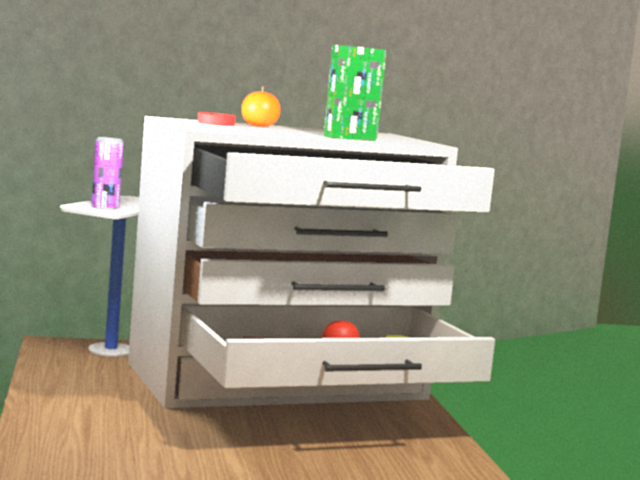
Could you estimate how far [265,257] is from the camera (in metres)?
2.21

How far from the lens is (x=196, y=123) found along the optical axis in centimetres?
210.2

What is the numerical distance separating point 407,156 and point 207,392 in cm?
62.8

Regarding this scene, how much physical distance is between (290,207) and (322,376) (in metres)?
0.30

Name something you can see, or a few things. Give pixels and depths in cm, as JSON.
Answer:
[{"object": "box", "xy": [354, 93], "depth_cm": 203.5}]

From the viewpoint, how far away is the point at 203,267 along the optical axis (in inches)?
73.45

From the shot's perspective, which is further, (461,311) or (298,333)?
(461,311)

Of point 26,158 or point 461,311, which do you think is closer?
point 26,158

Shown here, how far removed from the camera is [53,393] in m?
1.99

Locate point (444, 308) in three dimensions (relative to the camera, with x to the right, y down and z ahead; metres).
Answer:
(0.686, 0.378, 6.244)

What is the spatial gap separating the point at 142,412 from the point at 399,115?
3995mm

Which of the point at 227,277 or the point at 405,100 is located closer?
the point at 227,277

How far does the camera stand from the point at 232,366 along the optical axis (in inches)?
68.52

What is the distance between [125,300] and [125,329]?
0.13m

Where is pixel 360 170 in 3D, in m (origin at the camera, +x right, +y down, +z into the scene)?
(0.066, -0.113, 1.836)

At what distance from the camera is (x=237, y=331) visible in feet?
6.70

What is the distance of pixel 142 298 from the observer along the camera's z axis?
84.03 inches

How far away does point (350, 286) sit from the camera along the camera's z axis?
6.352 ft
